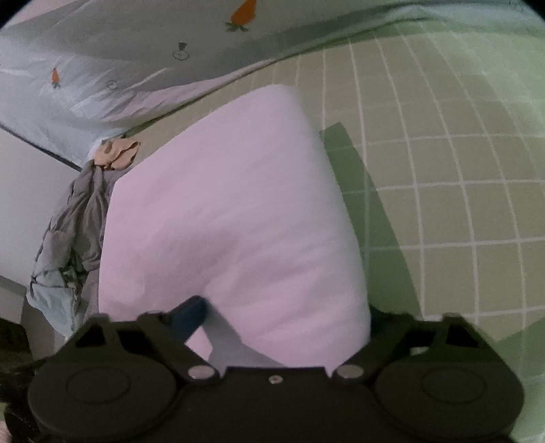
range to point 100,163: 440 mm.
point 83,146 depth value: 545 mm.
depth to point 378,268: 150 mm.
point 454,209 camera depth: 136 mm.
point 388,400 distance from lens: 41 mm.
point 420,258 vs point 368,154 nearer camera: Point 420,258.
